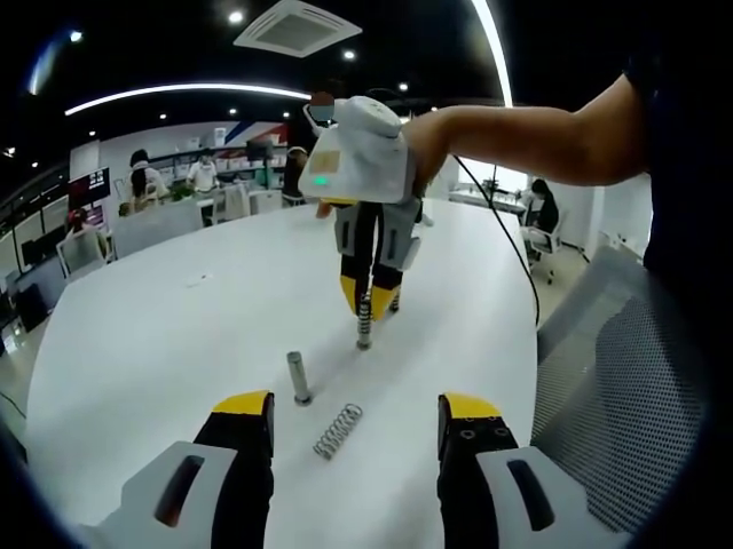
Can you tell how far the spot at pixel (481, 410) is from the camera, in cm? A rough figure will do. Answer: 9cm
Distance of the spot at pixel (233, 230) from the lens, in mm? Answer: 840mm
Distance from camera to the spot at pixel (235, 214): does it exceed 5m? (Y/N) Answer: N
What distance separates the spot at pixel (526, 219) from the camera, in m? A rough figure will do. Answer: 2.64m
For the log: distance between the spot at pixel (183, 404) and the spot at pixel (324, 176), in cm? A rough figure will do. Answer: 24cm
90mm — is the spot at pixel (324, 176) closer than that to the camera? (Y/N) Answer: N
